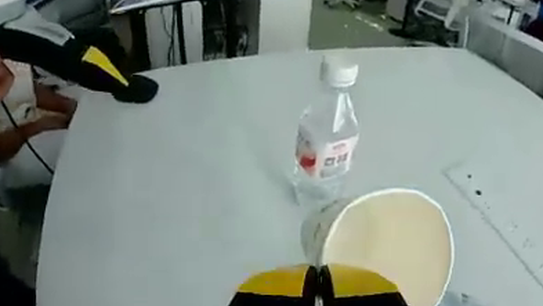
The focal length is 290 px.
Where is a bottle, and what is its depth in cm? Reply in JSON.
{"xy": [329, 122], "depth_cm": 26.6}
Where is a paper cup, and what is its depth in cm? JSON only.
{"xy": [393, 233], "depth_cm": 13.2}
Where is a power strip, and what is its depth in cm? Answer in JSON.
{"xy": [478, 184], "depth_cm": 40.4}
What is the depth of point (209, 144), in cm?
41.3
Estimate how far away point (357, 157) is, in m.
0.429
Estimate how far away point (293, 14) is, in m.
2.039
